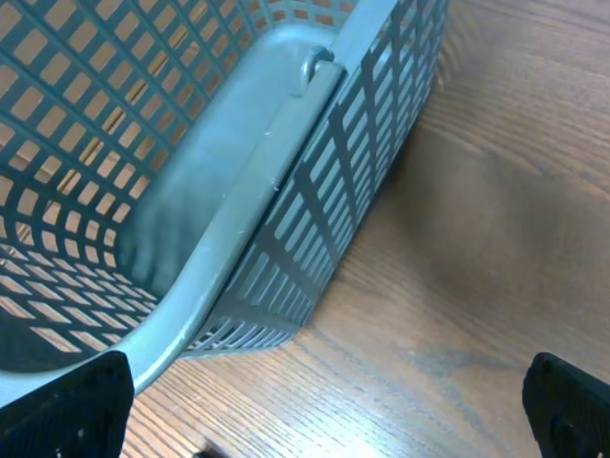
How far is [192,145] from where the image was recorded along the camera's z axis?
477 mm

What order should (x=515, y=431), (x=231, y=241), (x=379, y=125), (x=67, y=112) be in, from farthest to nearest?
(x=67, y=112) > (x=515, y=431) > (x=379, y=125) > (x=231, y=241)

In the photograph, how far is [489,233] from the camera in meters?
0.39

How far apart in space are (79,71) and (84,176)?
0.09 metres

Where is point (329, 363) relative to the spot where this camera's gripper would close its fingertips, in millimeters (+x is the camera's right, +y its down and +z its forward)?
(20, 91, 288)

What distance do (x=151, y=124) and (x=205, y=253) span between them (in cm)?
33.8

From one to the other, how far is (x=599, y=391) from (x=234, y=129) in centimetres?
45.0

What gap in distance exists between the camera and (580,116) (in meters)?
0.41

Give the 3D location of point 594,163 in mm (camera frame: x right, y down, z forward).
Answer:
(284, -64, 389)

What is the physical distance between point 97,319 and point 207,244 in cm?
17.4

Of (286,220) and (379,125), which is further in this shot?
(379,125)

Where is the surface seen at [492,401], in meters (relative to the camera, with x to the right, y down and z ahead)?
(0.159, 0.146, 0.339)

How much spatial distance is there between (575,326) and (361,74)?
29.3 centimetres

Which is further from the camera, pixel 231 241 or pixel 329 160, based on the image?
pixel 329 160

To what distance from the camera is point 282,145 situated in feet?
0.49

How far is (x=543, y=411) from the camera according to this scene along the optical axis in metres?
0.09

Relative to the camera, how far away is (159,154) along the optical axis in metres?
0.46

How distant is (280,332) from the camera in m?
0.31

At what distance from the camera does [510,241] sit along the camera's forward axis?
38.2 cm

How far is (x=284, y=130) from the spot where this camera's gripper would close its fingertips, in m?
0.09

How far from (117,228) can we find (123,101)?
0.13 m

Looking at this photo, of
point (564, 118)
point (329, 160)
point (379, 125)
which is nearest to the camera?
point (329, 160)

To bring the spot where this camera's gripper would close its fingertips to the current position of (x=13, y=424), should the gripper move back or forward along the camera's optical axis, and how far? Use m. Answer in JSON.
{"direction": "back", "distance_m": 0.029}

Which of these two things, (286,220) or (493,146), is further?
(493,146)

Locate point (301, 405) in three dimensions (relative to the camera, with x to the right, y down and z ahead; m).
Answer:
(-0.003, 0.160, 0.376)

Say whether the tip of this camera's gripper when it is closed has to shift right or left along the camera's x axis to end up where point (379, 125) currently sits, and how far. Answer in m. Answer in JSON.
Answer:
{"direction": "right", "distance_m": 0.049}

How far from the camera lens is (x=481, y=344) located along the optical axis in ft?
1.17
